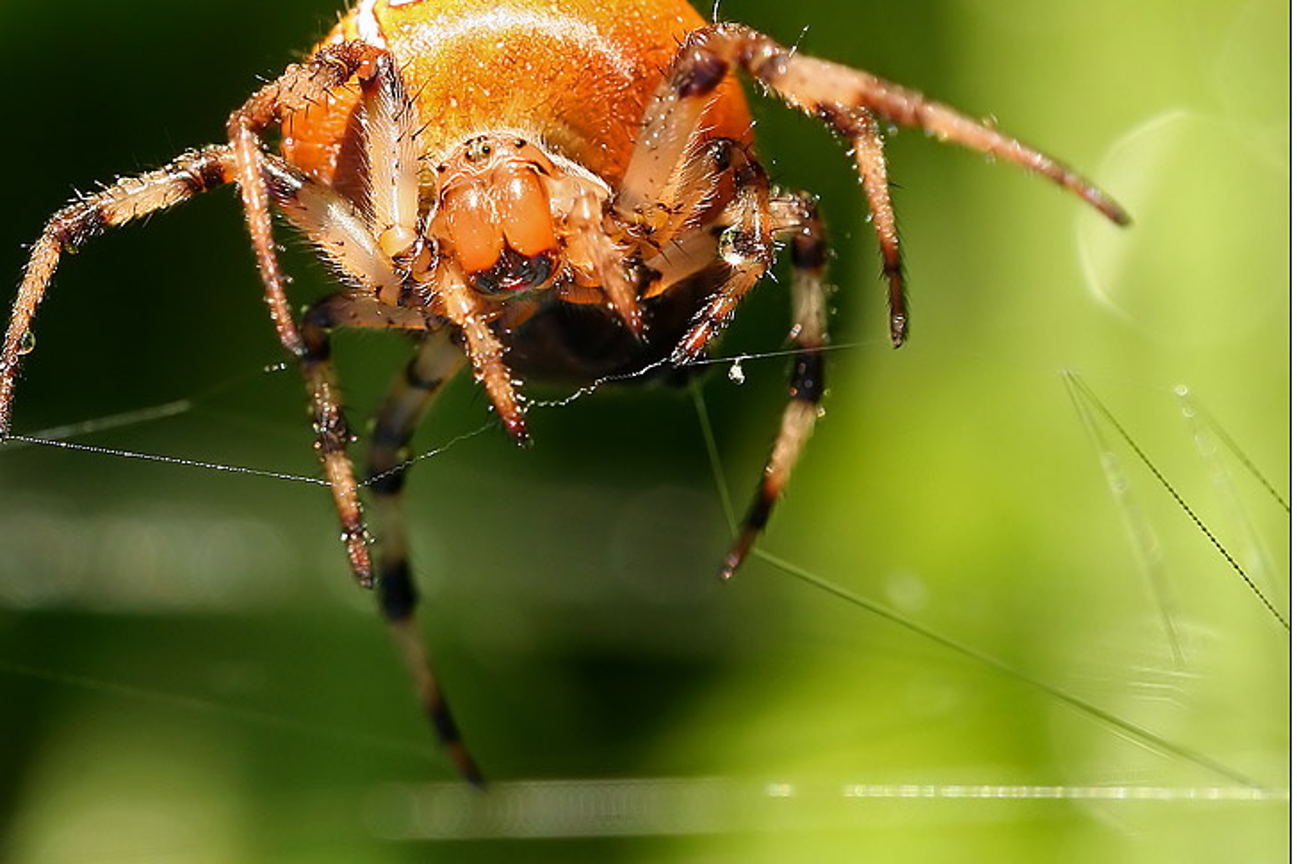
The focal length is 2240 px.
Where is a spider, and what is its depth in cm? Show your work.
Position in the image: (524, 203)
Edge pixels: (8, 328), (1050, 159)
Size in the image = √((1050 - 8)² + (328 - 159)²) = 1056 px
True size ≈ 3.0 cm
Depth = focal length · true size / size in the image = 2240 · 3.0 / 1056 = 6.4 cm
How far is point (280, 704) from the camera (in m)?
0.091
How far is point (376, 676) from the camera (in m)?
0.091
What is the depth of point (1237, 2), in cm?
9.2
